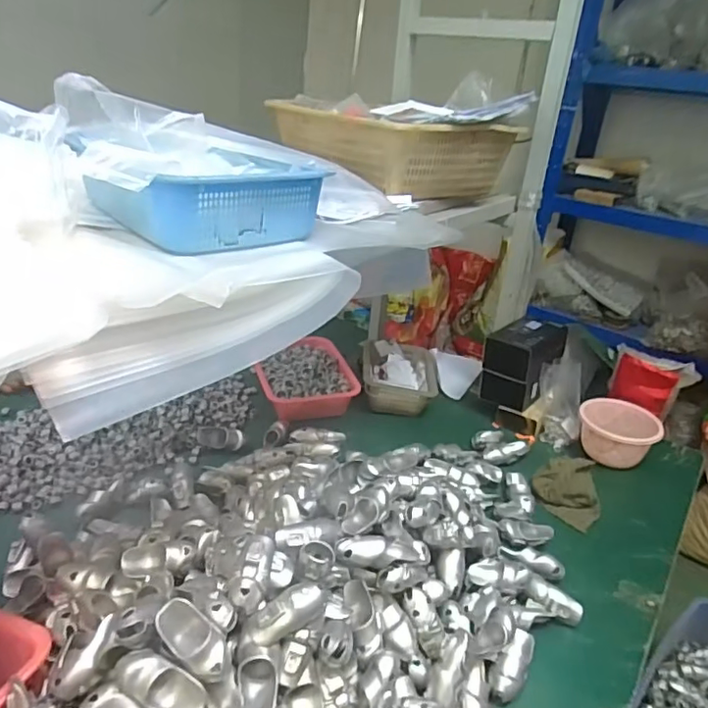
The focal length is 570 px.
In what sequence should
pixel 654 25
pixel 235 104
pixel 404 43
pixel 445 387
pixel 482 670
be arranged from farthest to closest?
pixel 235 104
pixel 654 25
pixel 445 387
pixel 404 43
pixel 482 670

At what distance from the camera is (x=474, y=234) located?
2507mm

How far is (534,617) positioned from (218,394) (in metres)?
0.70

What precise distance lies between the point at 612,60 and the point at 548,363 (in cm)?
125.9

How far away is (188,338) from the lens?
503 mm

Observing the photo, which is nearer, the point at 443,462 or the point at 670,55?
the point at 443,462

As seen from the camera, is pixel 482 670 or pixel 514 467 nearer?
pixel 482 670

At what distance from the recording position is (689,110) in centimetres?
192.9

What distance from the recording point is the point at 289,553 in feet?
2.15

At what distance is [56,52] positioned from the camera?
1860 mm

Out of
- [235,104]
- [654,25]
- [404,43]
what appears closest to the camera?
[404,43]

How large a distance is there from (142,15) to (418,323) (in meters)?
1.57

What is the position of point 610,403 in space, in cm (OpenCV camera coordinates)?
(51.8, 10.0, 114.2)

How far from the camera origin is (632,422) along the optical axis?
1.10 m

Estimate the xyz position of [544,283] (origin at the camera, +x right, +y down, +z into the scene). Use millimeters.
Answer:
(708, -260, 2099)

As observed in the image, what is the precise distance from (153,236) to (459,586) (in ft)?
1.90

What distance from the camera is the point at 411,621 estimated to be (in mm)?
676

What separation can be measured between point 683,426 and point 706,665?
3.332ft

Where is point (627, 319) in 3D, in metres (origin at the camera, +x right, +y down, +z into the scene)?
(1.036, -0.132, 2.145)

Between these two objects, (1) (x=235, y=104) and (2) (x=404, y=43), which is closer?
(2) (x=404, y=43)

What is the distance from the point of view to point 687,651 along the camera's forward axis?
1.33 meters

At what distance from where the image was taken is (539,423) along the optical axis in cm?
115.1

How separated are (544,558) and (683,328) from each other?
1457 millimetres
